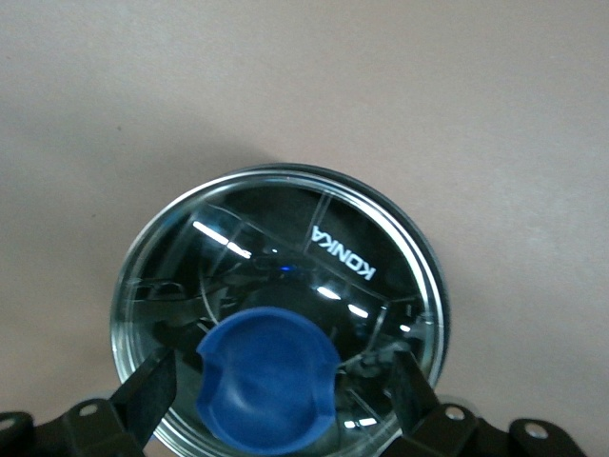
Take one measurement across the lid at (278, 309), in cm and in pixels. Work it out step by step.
Physical size ≈ 16.6 cm
Edges: (112, 309), (446, 309)
Size in the image = 446 - 112 = 334 px
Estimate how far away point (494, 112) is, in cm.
24.5
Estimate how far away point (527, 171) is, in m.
0.250
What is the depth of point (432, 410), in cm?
10.9
